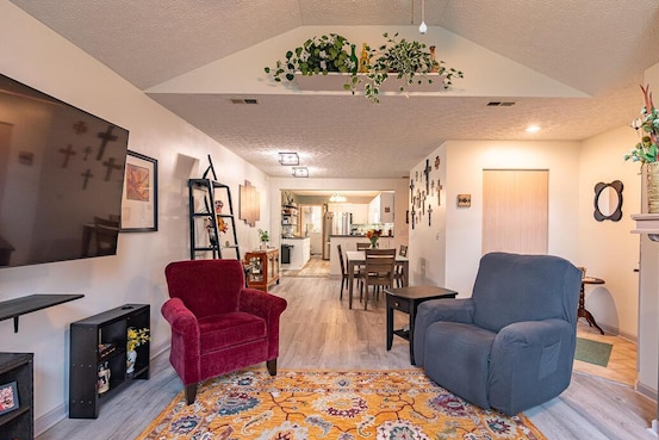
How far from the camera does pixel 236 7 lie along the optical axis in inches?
98.1

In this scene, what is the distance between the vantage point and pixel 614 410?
2164mm

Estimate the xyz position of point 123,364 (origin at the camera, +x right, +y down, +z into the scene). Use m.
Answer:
(-1.52, 1.07, 2.49)

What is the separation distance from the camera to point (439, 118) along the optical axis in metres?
3.49

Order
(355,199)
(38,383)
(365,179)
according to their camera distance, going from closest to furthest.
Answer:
(38,383), (365,179), (355,199)

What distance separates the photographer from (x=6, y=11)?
188 cm

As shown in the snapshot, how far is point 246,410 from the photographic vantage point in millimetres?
2209

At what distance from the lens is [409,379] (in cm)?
263

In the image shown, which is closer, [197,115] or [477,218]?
[197,115]

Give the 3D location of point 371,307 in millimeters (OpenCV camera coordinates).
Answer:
(658, 1355, 5111)

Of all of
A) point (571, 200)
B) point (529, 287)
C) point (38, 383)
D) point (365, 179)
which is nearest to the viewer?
point (38, 383)

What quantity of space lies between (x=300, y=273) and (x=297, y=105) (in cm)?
611

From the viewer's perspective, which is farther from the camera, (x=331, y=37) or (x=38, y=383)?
(x=331, y=37)

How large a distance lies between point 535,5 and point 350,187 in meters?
6.05

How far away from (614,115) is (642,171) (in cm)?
150

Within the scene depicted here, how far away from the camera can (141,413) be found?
222 cm

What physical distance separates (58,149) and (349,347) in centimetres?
282

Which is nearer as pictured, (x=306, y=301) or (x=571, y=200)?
(x=571, y=200)

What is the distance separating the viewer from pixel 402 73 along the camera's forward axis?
8.69 ft

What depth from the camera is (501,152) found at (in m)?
4.34

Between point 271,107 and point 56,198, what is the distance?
195cm

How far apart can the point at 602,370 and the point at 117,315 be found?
394 centimetres

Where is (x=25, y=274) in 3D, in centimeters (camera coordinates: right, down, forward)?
(-171, 31, 193)
